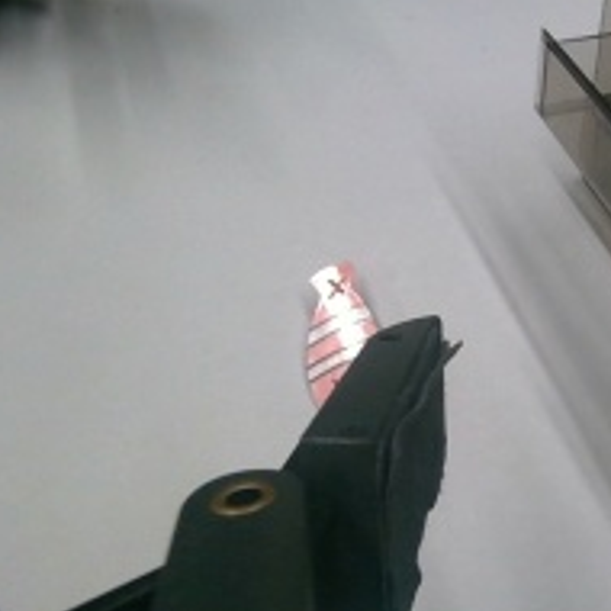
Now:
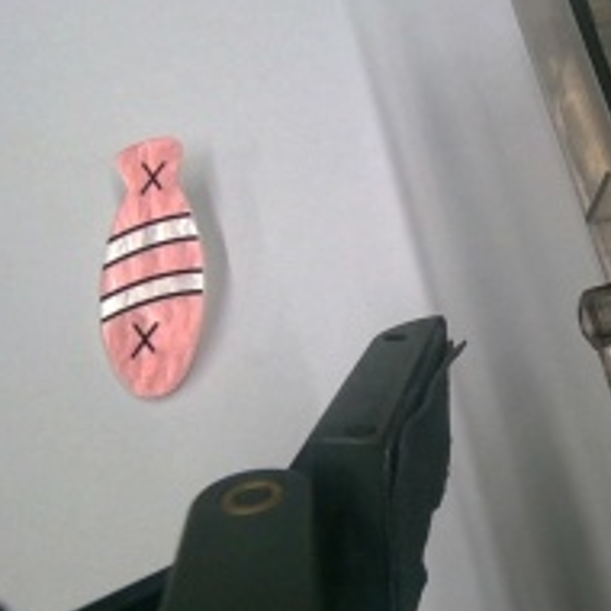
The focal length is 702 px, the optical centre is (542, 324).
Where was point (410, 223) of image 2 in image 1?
[510, 305]
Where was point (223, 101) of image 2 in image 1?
[368, 247]
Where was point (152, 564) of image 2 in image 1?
hidden
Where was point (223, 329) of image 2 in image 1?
hidden
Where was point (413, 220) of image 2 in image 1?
[511, 303]
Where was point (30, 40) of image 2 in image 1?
[234, 226]
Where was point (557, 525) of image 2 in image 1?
out of view
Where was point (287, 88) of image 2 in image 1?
[410, 235]
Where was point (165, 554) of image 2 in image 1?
hidden
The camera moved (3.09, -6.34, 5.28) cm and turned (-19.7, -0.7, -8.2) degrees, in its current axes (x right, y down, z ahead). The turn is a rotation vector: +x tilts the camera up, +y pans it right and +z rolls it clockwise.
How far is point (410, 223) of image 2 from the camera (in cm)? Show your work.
Same point in image 1: (510, 305)
Lens distortion: small
Corrected for the turn = (510, 305) rotated by (19.7, 0.7, 8.2) degrees = (538, 48)
Parallax in y = 48 - 223 = -175 px
Pixels from centre = 48 - 324 = -276 px
Depth = (focal length × move down - pixels from centre × move ahead) / parallax = (702 × (-6.34) - (-276) × 5.28) / (-175) = (-4450.68 - (-1457.28)) / (-175) = -2993.4 / (-175) = 17.1 cm
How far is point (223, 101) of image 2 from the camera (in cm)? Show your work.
Same point in image 1: (368, 247)
Lens distortion: small
Corrected for the turn = (368, 247) rotated by (19.7, 0.7, 8.2) degrees = (391, -44)
Parallax in x = 391 - 223 = 168 px
Pixels from centre = 391 - 542 = -151 px
Depth = (focal length × move right - pixels from centre × move ahead) / parallax = (702 × 3.09 - (-151) × 5.28) / 168 = (2169.18 - (-797.28)) / 168 = 2966.46 / 168 = 17.7 cm
